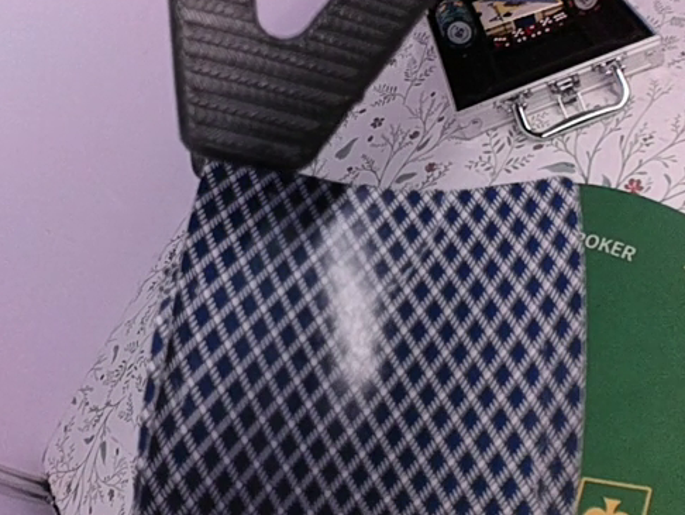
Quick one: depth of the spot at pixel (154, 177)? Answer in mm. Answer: I'd estimate 596 mm.
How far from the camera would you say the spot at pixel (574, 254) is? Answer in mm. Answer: The depth is 65 mm.
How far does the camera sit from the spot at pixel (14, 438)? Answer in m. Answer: Roughly 0.534 m.
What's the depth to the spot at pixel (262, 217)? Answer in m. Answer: It's roughly 0.067 m from the lens.
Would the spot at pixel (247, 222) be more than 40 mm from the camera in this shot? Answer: Yes
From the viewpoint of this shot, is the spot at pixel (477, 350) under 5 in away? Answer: Yes
